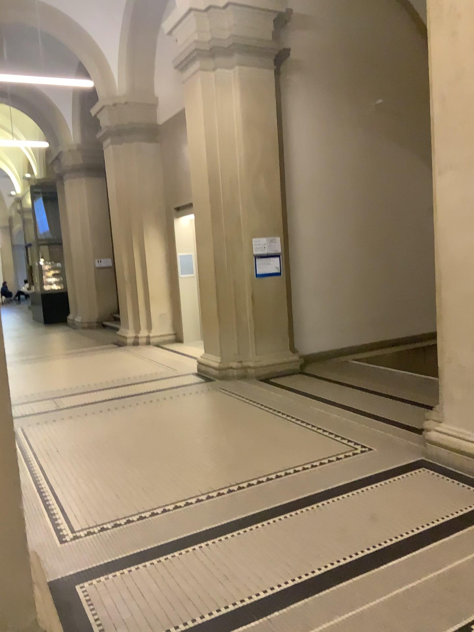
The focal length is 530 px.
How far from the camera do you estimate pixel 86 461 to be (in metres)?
4.17

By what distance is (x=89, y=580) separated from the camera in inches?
103

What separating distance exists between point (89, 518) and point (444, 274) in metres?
2.87

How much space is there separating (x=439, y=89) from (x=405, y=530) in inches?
111

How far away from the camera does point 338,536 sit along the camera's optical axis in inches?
113

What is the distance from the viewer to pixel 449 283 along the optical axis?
11.8ft

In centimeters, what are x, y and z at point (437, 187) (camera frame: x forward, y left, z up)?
(367, -140, 85)

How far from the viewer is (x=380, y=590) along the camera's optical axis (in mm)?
2389

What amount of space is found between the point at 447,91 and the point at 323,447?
107 inches

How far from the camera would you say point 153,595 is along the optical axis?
2.44 meters

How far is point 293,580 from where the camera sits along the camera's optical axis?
2496 mm

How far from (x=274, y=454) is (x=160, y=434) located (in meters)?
1.12

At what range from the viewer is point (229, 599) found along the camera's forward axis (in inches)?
93.4

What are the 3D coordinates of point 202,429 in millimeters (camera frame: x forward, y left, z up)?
(4719, 300, -1080)

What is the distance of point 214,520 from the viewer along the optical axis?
3137 millimetres

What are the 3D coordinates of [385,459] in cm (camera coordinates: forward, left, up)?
(387, -110, -110)

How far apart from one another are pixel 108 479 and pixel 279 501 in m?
1.30
